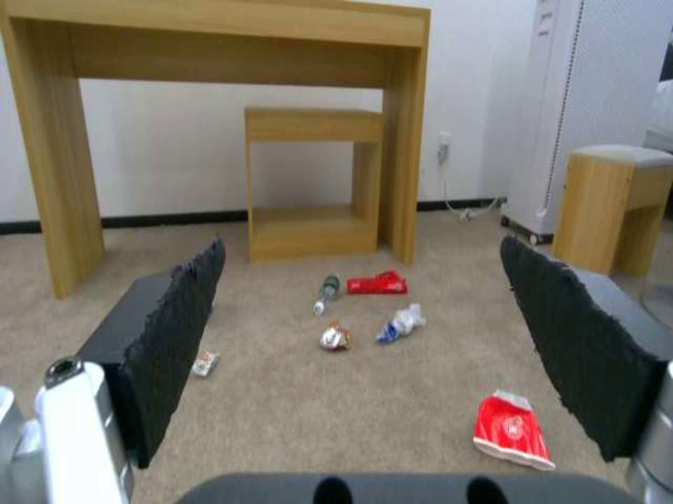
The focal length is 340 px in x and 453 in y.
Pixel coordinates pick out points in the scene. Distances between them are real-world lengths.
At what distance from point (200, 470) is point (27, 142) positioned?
0.964 metres

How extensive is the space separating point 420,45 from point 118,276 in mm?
1362

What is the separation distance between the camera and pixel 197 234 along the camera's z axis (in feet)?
5.549

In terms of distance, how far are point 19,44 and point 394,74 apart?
1.307 m

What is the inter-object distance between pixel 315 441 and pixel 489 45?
200.5 cm

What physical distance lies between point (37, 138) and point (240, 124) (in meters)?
0.882

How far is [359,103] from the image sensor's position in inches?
75.11

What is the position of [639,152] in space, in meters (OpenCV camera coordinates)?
(1.236, -0.307, 1.361)

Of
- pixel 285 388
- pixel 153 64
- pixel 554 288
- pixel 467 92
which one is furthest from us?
pixel 467 92

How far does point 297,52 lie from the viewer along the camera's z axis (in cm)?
149.0

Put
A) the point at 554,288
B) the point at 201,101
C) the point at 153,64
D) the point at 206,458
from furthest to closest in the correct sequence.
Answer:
the point at 201,101, the point at 153,64, the point at 206,458, the point at 554,288

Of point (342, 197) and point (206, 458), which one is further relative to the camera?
point (342, 197)

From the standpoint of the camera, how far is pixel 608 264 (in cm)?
131.0

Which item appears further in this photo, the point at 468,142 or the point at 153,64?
the point at 468,142

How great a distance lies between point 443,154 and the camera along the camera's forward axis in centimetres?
209.5

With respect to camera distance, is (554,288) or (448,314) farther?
(448,314)

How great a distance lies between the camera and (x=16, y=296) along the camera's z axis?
1163mm

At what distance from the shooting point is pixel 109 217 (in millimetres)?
1714

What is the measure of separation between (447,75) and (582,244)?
3.394 ft

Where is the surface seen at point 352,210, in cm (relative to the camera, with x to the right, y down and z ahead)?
(7.7, -17.0, 182.2)

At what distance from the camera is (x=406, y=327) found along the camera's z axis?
104.3 centimetres

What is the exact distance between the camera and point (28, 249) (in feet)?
4.835

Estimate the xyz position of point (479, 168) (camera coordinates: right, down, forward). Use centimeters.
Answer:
(92.7, -41.1, 218.5)
